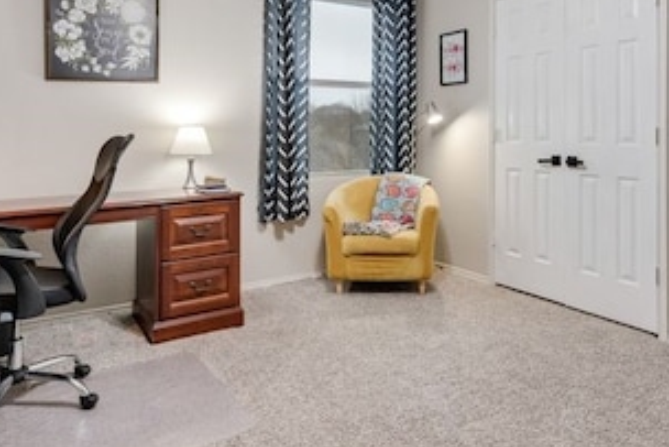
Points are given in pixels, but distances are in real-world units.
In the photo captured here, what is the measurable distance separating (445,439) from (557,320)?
155cm

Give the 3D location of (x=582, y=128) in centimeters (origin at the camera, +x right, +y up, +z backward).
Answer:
(154, 59, -353)

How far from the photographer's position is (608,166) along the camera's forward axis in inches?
133

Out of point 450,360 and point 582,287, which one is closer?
point 450,360

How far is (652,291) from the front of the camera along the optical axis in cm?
321

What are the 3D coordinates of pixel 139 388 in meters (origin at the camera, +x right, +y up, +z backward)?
(-0.83, -0.70, -2.93)

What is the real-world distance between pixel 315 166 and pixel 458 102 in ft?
4.01

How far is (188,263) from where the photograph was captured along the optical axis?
3.57 metres

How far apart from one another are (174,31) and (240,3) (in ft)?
1.67

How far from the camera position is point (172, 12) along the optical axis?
400 cm

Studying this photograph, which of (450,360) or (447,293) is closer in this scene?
(450,360)

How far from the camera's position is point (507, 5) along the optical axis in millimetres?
3977

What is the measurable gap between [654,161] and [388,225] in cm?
182

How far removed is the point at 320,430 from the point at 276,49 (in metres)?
2.73

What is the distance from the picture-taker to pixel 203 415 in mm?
2638

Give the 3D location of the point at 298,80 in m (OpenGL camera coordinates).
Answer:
(-0.25, 1.06, -4.35)

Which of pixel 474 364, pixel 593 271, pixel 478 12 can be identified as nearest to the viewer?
pixel 474 364

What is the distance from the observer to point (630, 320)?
336 centimetres

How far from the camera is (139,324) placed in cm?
378

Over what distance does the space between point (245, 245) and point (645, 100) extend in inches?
111

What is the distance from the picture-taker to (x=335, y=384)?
2.84 m

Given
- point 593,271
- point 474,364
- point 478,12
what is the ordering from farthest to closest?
point 478,12, point 593,271, point 474,364

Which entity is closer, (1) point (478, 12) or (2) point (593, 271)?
(2) point (593, 271)
